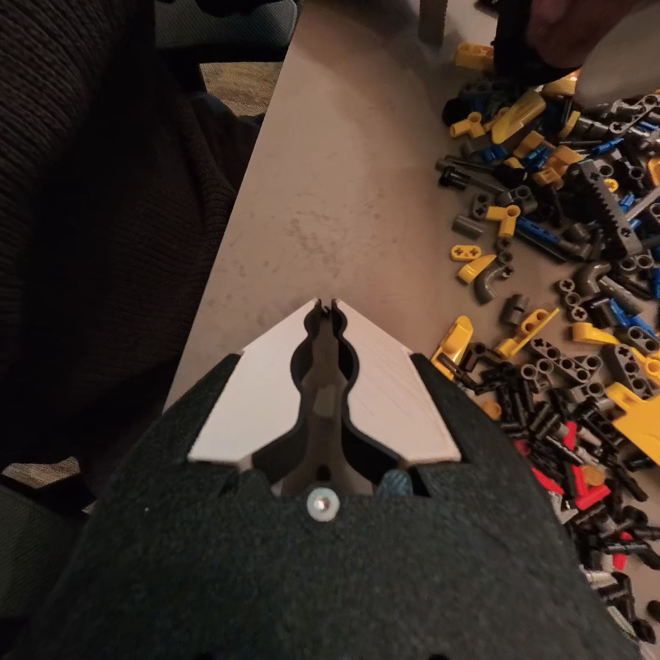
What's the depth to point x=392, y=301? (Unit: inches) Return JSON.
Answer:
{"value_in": 6.1}
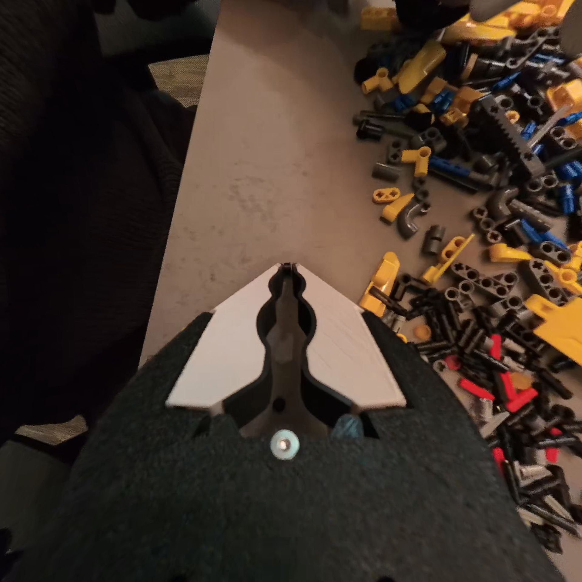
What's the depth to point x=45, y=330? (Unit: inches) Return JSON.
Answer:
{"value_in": 6.7}
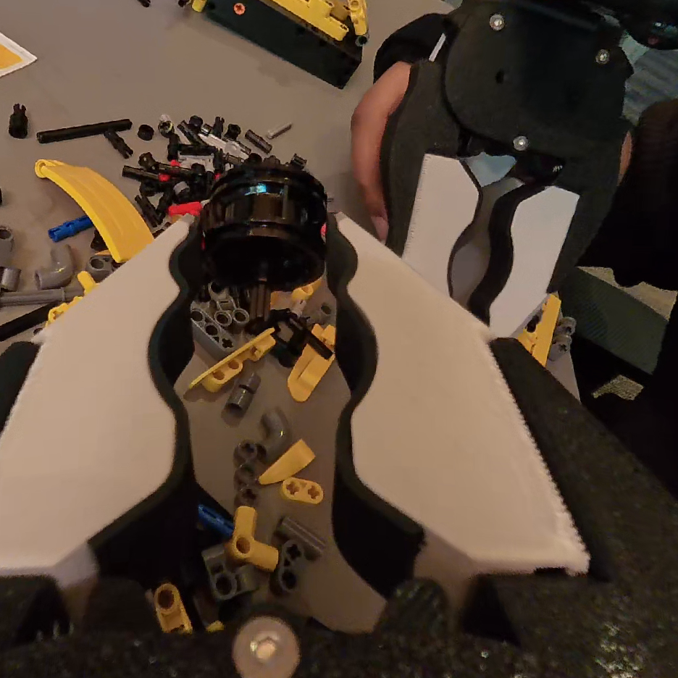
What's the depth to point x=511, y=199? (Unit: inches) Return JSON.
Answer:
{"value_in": 9.3}
